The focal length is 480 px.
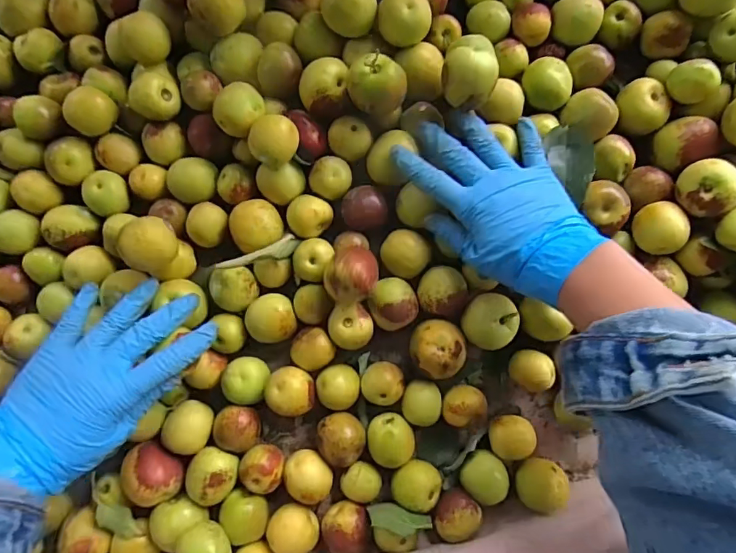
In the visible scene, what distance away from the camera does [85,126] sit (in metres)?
0.36

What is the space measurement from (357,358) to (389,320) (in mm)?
46

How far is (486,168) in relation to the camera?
0.35m

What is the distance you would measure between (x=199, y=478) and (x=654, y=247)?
1.246ft

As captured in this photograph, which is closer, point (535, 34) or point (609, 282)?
point (609, 282)

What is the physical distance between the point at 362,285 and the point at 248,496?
18.4cm

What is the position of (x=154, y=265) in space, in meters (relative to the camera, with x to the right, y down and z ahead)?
(-0.155, -0.008, 0.346)

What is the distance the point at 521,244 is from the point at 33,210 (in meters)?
0.36

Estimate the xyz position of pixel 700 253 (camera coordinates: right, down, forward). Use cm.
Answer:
(24.5, -1.7, 35.1)

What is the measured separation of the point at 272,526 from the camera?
0.36 meters

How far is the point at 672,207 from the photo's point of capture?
1.140ft

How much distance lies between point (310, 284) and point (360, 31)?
19.5 cm

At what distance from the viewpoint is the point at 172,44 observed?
1.249 ft

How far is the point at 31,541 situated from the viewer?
0.888 ft

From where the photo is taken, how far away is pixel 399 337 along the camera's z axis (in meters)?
0.39

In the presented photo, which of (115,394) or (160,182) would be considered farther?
(160,182)

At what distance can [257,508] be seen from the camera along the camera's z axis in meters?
0.36

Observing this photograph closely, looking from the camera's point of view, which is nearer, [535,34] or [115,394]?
[115,394]

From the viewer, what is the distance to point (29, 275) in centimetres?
37.5

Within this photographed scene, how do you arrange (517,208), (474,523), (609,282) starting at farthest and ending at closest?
(474,523) > (517,208) > (609,282)

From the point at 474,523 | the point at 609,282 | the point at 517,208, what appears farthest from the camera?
the point at 474,523

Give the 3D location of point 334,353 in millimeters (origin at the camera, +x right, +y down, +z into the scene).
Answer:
(-27, 61, 379)

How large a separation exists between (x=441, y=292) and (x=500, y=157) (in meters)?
0.11
